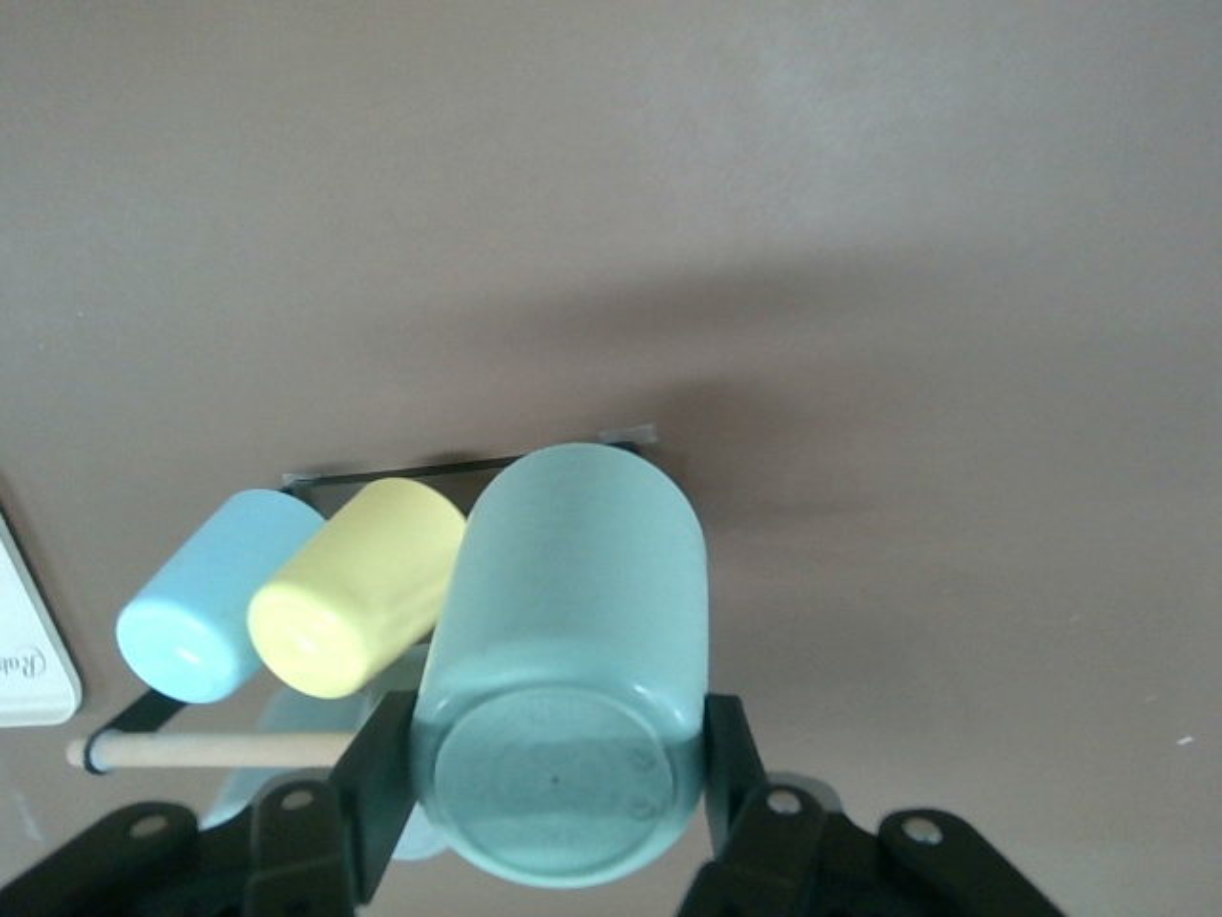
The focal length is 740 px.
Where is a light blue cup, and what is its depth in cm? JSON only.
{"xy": [558, 772], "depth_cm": 13.2}
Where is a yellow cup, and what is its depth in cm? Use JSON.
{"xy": [358, 593], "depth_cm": 29.3}
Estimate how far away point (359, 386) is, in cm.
43.3
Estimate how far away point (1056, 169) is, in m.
0.332
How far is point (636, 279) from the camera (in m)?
0.383
